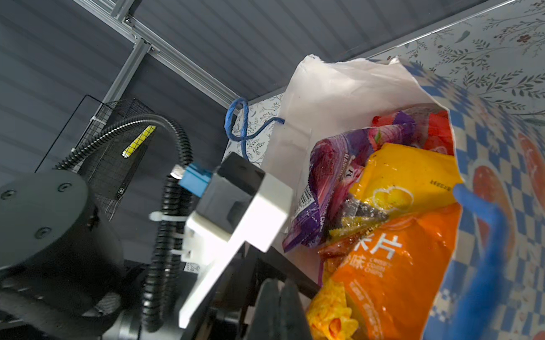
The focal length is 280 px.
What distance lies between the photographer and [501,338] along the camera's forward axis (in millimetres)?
162

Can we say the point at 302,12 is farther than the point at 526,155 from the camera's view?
Yes

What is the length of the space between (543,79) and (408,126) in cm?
25.3

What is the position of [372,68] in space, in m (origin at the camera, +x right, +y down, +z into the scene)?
(0.097, -0.093, 0.258)

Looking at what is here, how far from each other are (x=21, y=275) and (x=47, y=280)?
0.039 ft

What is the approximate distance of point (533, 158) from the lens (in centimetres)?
18.7

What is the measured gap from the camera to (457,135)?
0.154 metres

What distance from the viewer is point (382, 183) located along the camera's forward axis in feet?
0.828

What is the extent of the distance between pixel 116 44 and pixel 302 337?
0.934 m

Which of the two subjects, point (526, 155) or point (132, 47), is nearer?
point (526, 155)

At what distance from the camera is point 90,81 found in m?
0.748

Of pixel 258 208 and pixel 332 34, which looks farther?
pixel 332 34

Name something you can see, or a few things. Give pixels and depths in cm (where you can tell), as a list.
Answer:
- orange packet (392,272): 19.4 cm
- blue cord handle (488,279)
- purple packet (323,188): 28.3 cm

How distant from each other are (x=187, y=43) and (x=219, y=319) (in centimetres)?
82.5

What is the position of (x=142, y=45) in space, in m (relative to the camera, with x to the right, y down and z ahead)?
(-0.392, -0.354, 0.820)

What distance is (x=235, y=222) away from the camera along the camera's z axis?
0.153 metres

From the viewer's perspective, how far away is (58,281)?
0.155 m

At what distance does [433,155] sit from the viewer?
23.2 centimetres
